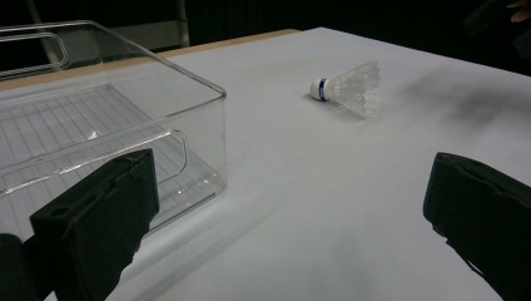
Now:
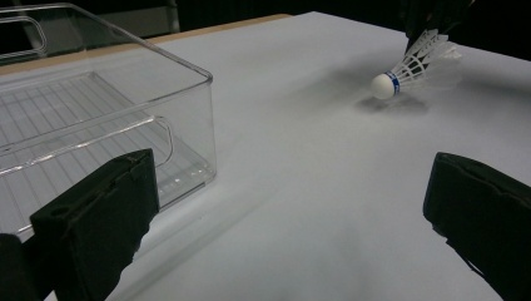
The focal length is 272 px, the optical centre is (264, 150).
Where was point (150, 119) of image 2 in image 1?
[167, 133]
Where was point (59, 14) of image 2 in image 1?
[80, 30]
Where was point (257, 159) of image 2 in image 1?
[265, 172]
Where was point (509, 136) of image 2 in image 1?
[517, 152]
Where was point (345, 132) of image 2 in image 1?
[352, 146]
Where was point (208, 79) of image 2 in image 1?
[222, 95]
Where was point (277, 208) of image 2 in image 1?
[285, 221]
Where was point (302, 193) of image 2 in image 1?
[309, 206]
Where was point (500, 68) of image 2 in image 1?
[507, 84]
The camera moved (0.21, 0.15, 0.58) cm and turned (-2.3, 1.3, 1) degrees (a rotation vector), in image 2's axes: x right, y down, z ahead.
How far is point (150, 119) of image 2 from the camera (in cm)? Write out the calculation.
Match in image 1: (167, 133)
Lens distortion: small
Without the rotation = (167, 133) rotated by (2.3, -1.3, -1) degrees = (159, 124)
Shift in x = 159 − 150 = 9 px, too small to triangulate
Depth ≈ 13.4 cm
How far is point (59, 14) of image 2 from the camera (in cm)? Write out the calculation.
Match in image 1: (80, 30)
Lens distortion: small
Without the rotation = (80, 30) rotated by (2.3, -1.3, -1) degrees = (65, 18)
Shift in x = 65 − 59 = 6 px, too small to triangulate
Depth ≈ 29.5 cm
